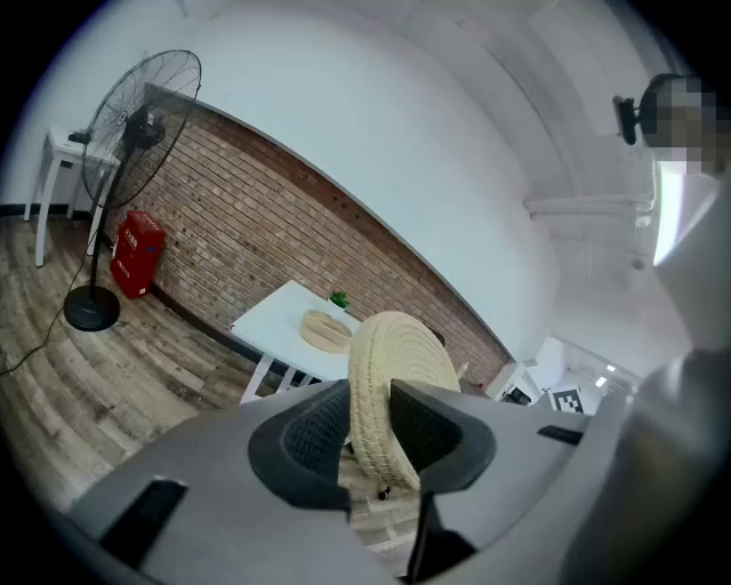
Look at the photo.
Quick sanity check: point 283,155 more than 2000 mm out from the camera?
No

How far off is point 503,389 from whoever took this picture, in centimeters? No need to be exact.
About 206 cm.

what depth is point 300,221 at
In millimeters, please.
1069 mm, roughly.

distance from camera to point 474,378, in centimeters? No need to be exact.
Its depth is about 206 cm.

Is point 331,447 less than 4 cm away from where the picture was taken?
No

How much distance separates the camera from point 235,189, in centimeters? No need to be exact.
Close to 89 cm.

